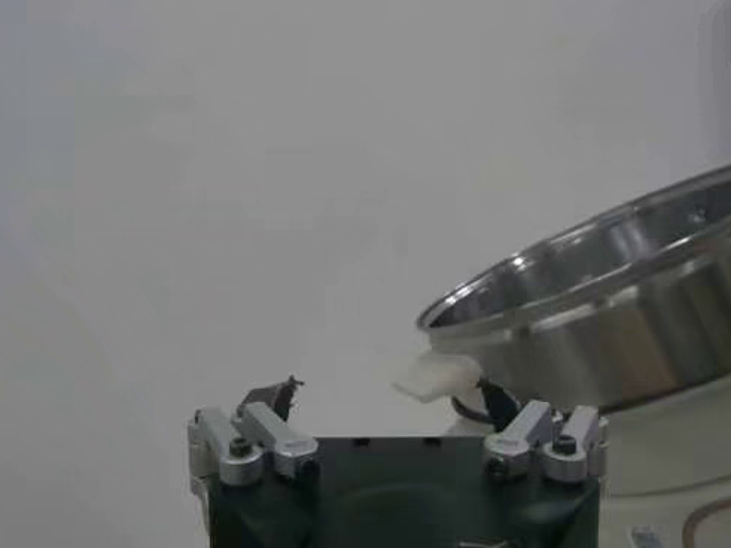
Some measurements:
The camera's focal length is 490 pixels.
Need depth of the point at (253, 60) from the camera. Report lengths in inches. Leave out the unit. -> 26.6
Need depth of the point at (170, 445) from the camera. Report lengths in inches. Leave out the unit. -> 25.1
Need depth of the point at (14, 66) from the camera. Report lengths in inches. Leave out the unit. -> 23.8
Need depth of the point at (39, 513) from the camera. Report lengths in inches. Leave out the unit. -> 23.8
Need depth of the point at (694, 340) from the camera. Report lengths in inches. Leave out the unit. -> 10.1
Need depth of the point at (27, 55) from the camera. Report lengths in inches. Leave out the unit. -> 24.0
